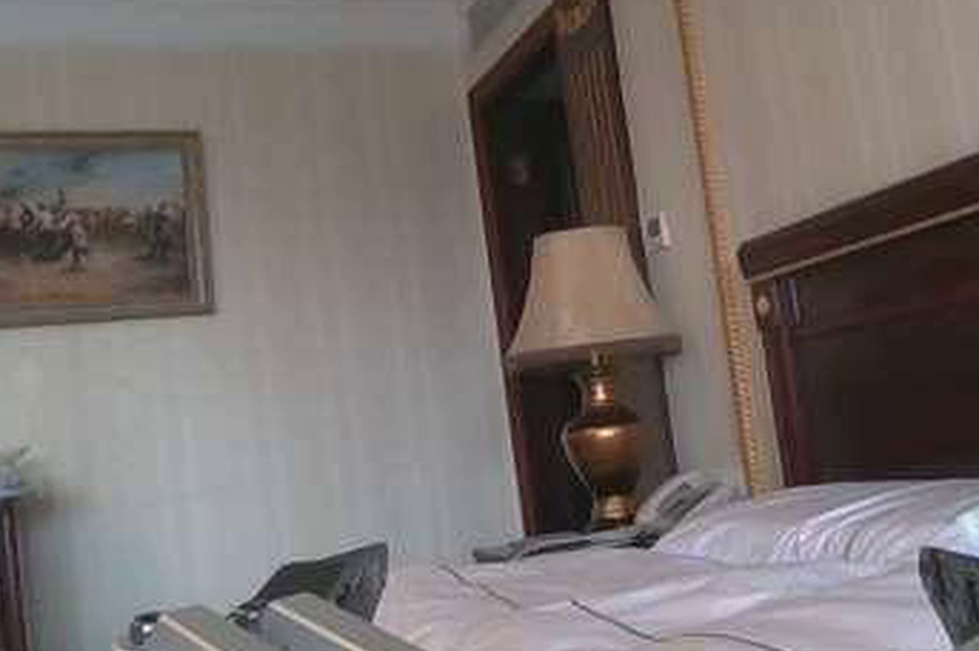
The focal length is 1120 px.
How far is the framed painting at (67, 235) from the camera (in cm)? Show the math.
Real size ≈ 60.6 cm
Opposite edges: (62, 133), (73, 321)
Size in pixels = sqrt((73 - 62)^2 + (321 - 133)^2) = 188 px
Depth = focal length * real size / size in pixels = 1120 * 60.6 / 188 = 361.0 cm
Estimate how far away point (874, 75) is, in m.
2.08
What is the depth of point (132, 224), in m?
3.60
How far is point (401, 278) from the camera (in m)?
3.95
